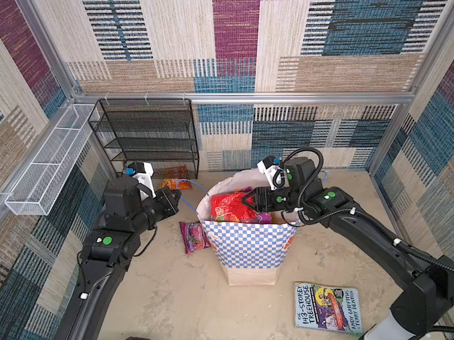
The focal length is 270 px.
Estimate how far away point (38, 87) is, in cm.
80.0
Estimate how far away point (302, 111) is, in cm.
106.0
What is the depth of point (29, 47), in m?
0.764
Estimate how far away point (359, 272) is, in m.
0.936
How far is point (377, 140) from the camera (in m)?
1.178
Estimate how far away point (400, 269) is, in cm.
46.8
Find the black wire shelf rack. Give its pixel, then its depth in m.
(161, 133), 1.117 m
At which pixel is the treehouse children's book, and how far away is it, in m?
(318, 306), 0.831 m
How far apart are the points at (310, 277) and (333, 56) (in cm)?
74.5
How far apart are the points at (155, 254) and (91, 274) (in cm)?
53.5
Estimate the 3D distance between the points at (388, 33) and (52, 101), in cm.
108.5
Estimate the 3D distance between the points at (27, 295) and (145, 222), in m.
0.469
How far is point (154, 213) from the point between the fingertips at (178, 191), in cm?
13.3
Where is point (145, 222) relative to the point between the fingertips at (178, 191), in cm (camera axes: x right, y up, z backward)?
-4.2, -6.8, 14.5
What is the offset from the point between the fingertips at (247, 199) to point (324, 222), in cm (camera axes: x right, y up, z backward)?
15.7, -4.9, 20.1
